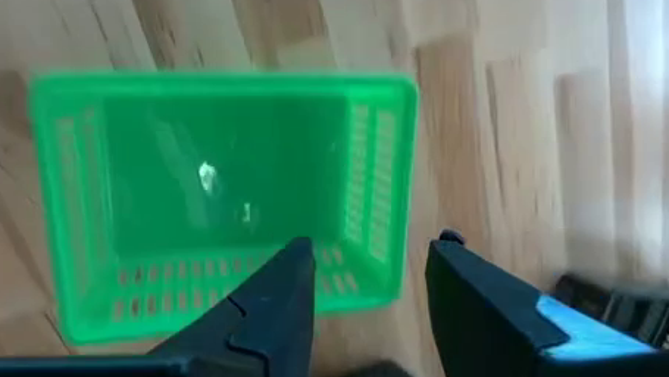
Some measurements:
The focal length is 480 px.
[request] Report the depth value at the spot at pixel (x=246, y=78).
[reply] 192 mm.
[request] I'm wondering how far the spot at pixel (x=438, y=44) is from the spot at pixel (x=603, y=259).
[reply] 212 mm.
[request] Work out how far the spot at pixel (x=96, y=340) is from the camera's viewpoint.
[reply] 191 mm.
